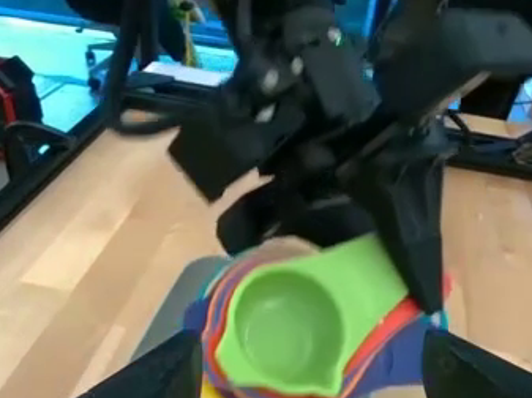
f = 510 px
How far is the stacked handles located at (395, 283) laterally from where the fingertips are?
Answer:
Relative to the jaws, the side-to-side position of the stacked handles located at (395, 283) is 52 millimetres to the right.
The distance from the gripper fingertips to the measuring cups located at (288, 332) is what?
Answer:
The straight-line distance between the gripper tips and the measuring cups located at (288, 332) is 115 millimetres.
Would moving the gripper 60 millimetres in its pointing direction leave it still before the stacked handles located at (395, 283)? (Y/N)
Answer:
Y
